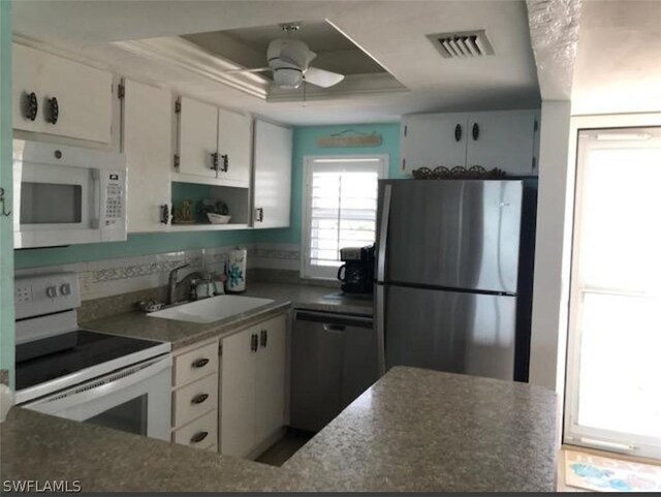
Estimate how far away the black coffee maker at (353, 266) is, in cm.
367.2
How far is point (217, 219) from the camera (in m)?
3.452
